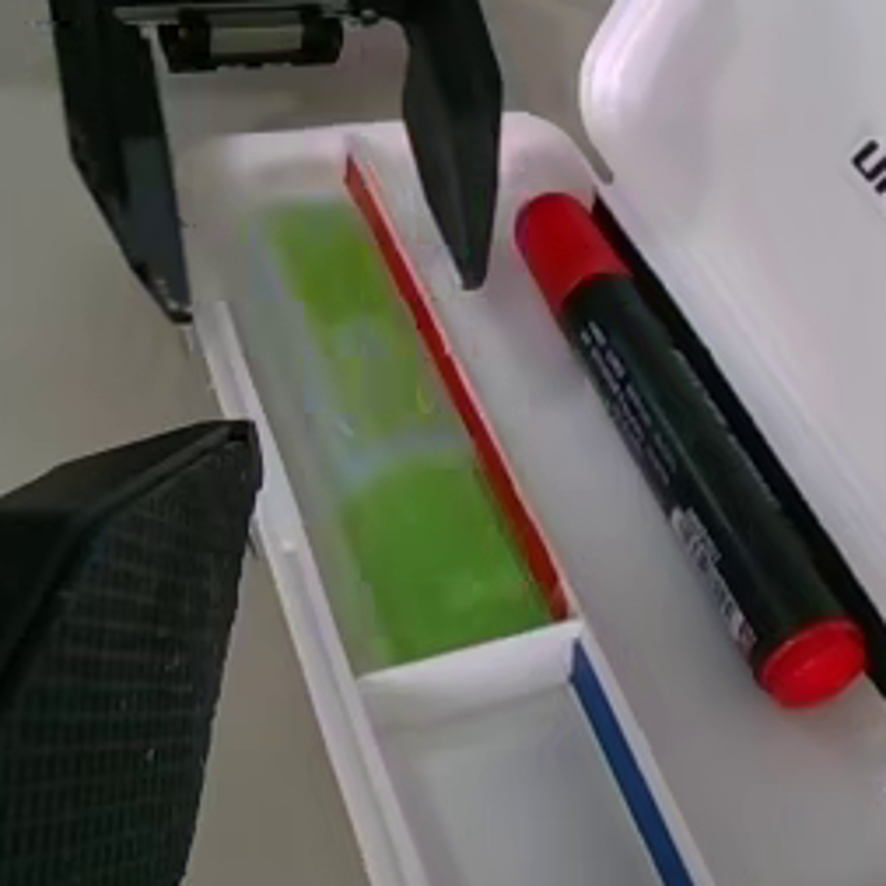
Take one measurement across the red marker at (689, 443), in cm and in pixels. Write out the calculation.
Actual size ≈ 1.6 cm
Edges: (646, 471), (723, 422)
Size in the image = √((723 − 646)² + (471 − 422)²) = 91 px
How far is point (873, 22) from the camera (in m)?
0.273
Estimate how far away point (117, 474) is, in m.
0.082
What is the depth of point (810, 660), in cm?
21.9
